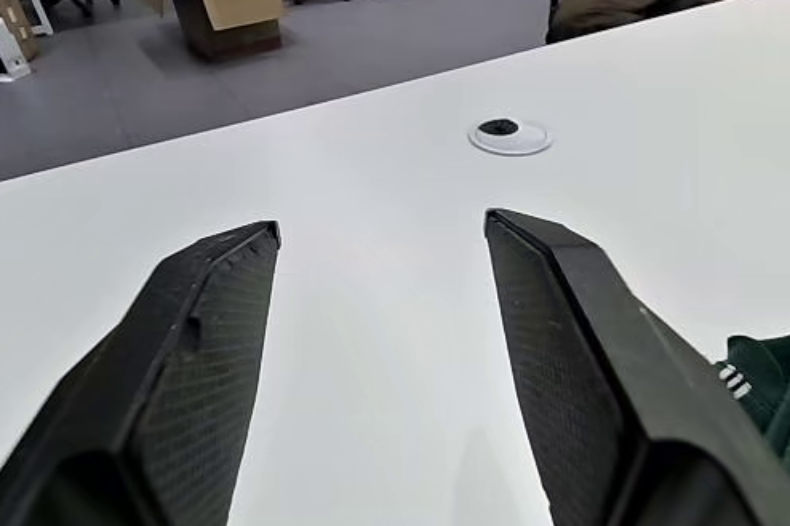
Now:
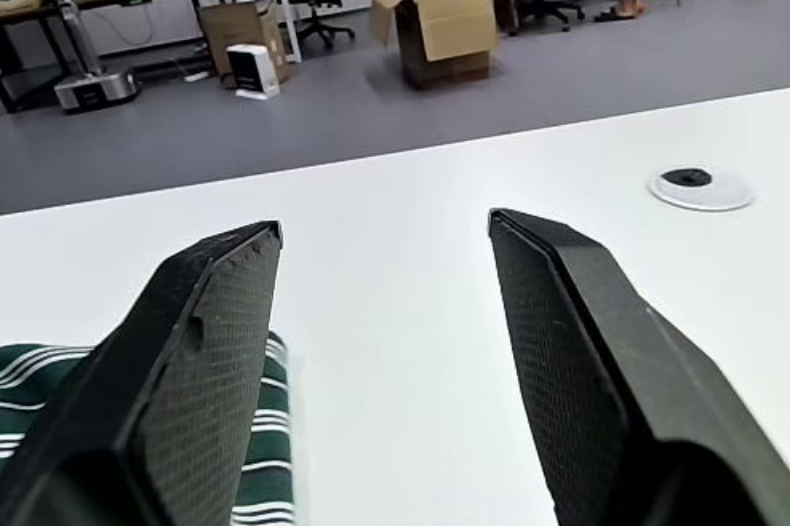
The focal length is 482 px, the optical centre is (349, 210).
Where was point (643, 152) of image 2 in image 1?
[454, 109]
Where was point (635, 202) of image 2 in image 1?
[459, 153]
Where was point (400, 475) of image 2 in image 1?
[310, 472]
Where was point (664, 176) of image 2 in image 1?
[480, 128]
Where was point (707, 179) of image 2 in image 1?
[514, 128]
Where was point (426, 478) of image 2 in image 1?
[337, 466]
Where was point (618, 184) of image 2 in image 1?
[441, 138]
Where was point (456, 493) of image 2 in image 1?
[370, 470]
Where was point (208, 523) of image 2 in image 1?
on the gripper
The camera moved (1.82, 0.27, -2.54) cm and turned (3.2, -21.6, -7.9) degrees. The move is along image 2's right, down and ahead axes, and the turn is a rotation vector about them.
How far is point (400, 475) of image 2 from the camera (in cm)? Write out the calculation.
In image 1: (310, 472)
Lens distortion: small
Corrected for the turn = (310, 472) rotated by (-3.2, 21.6, 7.9) degrees = (456, 521)
Disparity in x = 456 − 400 = 56 px
Pixels from centre = 456 − 349 = 107 px
Depth = (focal length × move right − pixels from centre × move ahead) / disparity = (482 × 1.82 − 107 × (-2.54)) / 56 = (877.24 − (-271.78)) / 56 = 1149.02 / 56 = 20.5 cm
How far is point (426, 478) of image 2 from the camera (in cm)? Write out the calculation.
In image 1: (337, 466)
Lens distortion: small
Corrected for the turn = (337, 466) rotated by (-3.2, 21.6, 7.9) degrees = (487, 525)
Disparity in x = 487 − 426 = 61 px
Pixels from centre = 487 − 349 = 138 px
Depth = (focal length × move right − pixels from centre × move ahead) / disparity = (482 × 1.82 − 138 × (-2.54)) / 61 = (877.24 − (-350.52)) / 61 = 1227.76 / 61 = 20.1 cm
